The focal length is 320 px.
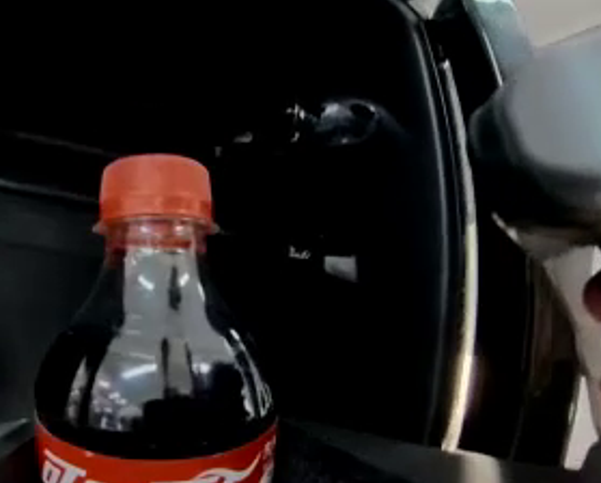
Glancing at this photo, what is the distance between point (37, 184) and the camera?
0.913 ft

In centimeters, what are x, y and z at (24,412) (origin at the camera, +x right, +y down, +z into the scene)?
(-28.3, 19.5, 23.7)

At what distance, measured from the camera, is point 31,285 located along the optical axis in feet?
0.864

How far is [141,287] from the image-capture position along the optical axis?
2.35 inches

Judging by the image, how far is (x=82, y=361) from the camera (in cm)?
5.0

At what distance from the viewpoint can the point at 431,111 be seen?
190mm

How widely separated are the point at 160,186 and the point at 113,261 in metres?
0.020

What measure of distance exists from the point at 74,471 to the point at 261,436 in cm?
3.8

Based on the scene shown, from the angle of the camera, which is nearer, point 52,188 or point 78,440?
point 78,440

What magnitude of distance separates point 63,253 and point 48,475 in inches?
12.88

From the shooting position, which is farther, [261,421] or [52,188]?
[52,188]

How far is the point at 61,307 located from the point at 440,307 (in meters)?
0.347

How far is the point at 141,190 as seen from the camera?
0.064m

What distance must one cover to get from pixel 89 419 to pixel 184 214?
0.154ft

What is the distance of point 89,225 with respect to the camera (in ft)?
1.038

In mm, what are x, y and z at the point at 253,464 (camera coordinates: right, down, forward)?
(-6, 44, 57)

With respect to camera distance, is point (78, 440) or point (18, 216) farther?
point (18, 216)

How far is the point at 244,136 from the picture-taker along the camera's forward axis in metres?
0.223

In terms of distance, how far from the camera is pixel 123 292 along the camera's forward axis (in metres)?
0.059

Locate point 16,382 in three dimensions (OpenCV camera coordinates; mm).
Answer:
(-291, 158, 236)

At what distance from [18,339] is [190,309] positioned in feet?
1.113
